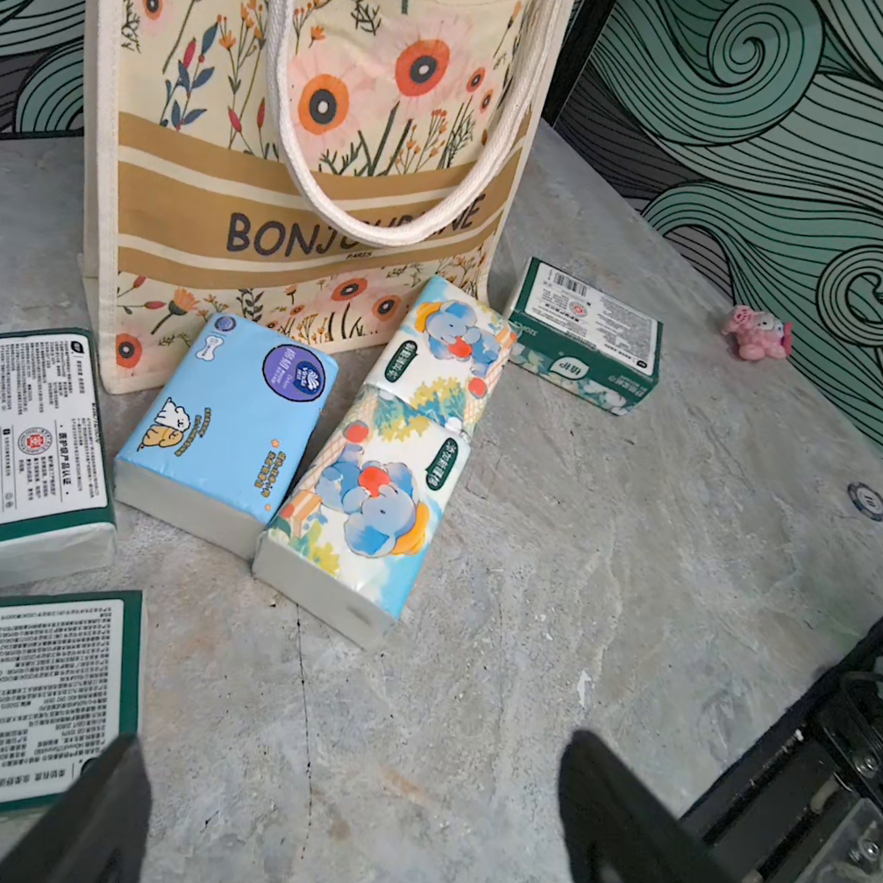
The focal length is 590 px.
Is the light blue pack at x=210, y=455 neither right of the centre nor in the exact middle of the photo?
Yes.
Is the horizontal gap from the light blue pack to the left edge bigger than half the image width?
No.
